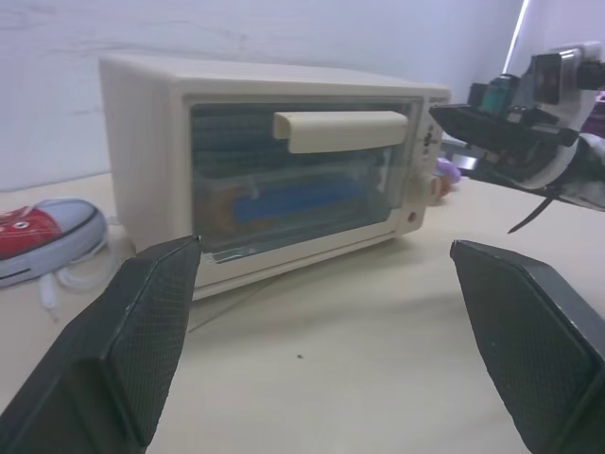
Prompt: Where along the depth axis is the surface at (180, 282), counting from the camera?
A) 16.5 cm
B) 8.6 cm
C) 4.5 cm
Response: B

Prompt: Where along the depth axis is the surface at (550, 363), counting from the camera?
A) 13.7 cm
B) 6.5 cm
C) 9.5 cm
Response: B

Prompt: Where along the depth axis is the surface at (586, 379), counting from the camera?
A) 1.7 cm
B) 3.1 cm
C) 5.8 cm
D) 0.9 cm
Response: C

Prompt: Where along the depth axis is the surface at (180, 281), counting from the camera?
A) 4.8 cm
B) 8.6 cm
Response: B

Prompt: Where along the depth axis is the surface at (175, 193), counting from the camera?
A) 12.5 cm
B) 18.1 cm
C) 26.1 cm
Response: C

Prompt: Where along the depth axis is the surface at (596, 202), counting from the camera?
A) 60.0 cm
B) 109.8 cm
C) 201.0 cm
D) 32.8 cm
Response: D

